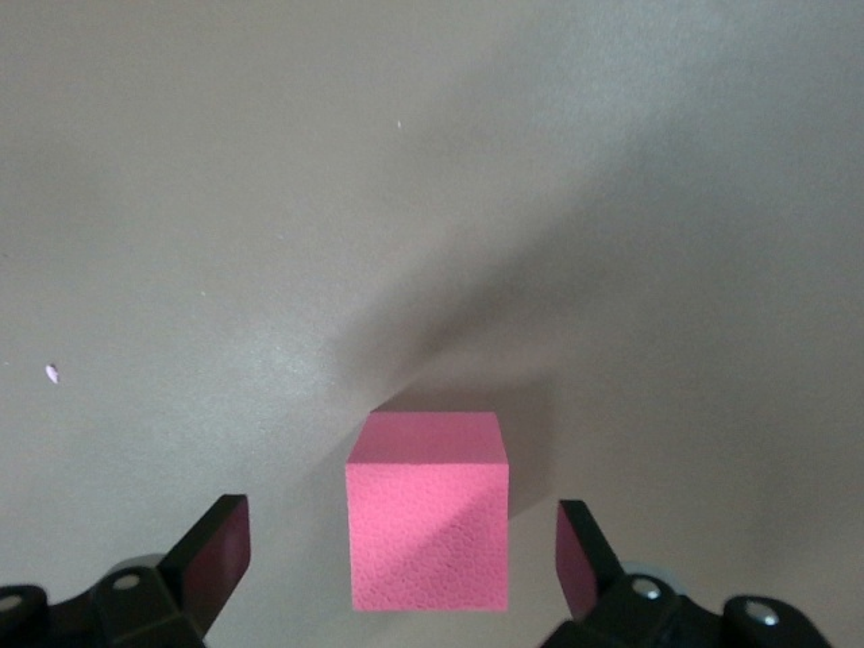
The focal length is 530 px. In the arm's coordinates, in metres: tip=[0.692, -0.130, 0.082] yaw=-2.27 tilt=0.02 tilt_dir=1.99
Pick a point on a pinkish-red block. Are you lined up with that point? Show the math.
Pinkish-red block: at (428, 513)
Going straight down, the gripper lands at: (408, 491)
Gap right in the image: about 0.006 m
Gap up in the image: about -0.009 m
Image right, in the arm's axes = (cos(yaw), sin(yaw)) = (cos(-2.27), sin(-2.27)) = (-0.644, -0.765)
Image up, in the arm's axes = (-sin(yaw), cos(yaw)) = (0.765, -0.644)
Move = gap right * image right + gap up * image up = 0.006 * (-0.644, -0.765) + (-0.009) * (0.765, -0.644) = (-0.011, 0.001) m
Goal = tip + move = (0.692, -0.130) + (-0.011, 0.001) = (0.681, -0.129) m
Distance to move = sqrt((-0.011)^2 + 0.001^2) = 0.011 m
Lined up (within 0.02 m)? 0.011 < 0.02, so yes
